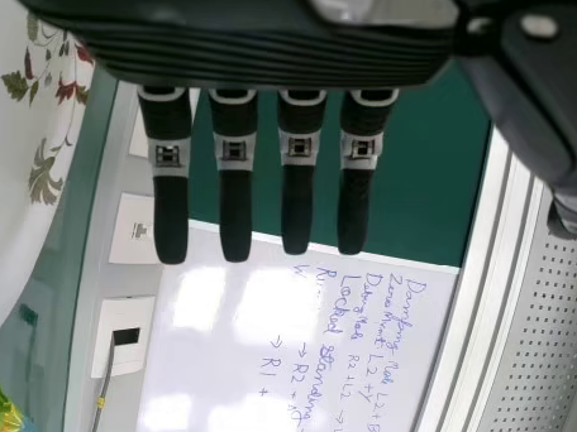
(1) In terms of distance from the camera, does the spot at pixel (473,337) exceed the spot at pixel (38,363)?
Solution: Yes.
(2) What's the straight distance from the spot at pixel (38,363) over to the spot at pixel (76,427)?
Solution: About 9.5 cm, straight-line.
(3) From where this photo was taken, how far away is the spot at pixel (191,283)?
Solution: 67.5 cm or so.
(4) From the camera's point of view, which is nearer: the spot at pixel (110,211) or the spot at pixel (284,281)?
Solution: The spot at pixel (110,211) sits closer.
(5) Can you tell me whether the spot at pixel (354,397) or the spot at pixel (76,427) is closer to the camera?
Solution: Looks like the spot at pixel (76,427).
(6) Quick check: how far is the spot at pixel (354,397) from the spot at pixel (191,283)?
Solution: My estimate is 32.1 cm.
